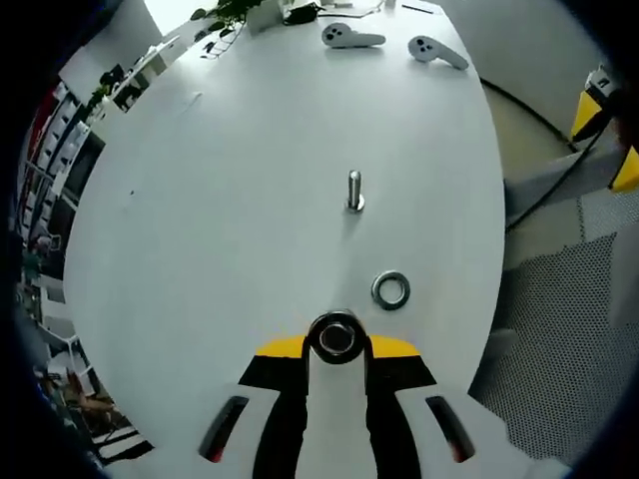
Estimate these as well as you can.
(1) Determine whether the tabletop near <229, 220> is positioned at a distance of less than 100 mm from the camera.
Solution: Nope.
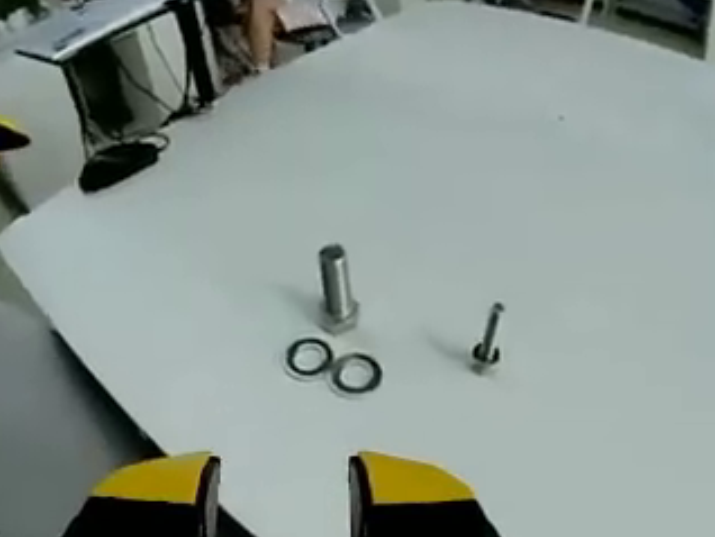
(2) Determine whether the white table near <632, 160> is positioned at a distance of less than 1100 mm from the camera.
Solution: Yep.
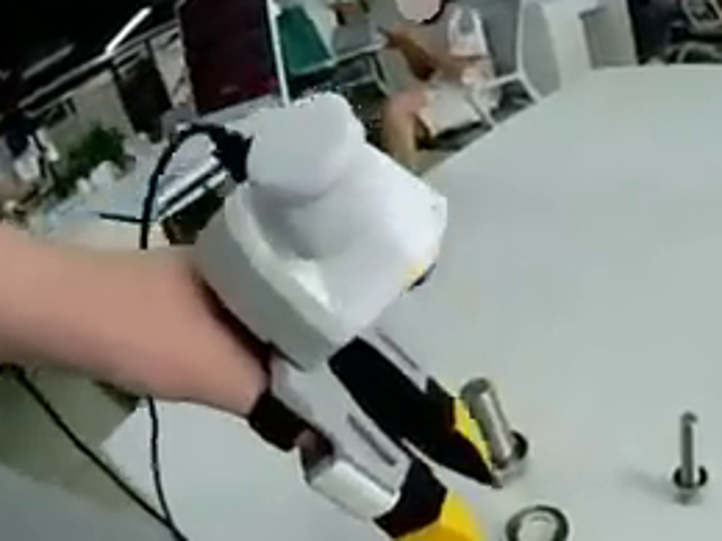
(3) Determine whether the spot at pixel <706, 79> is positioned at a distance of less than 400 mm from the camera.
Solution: Nope.
